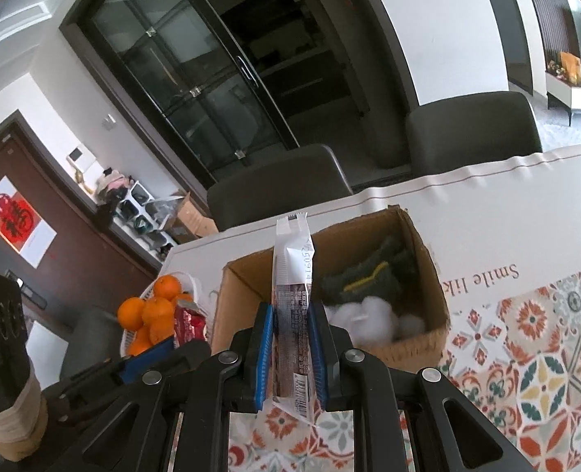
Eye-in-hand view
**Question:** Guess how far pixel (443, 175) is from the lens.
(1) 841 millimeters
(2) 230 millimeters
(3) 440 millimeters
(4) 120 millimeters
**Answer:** (3)

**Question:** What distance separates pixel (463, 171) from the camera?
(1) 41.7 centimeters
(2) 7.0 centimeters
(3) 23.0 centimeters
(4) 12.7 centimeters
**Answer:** (1)

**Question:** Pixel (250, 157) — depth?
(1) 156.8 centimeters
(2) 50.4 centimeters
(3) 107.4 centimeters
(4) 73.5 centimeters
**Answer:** (1)

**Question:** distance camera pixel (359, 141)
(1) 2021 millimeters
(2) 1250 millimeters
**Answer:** (1)

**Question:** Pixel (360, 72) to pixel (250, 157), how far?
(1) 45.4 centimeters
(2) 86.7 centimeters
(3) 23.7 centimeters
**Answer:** (2)

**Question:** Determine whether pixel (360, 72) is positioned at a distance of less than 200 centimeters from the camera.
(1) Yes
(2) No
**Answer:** (1)

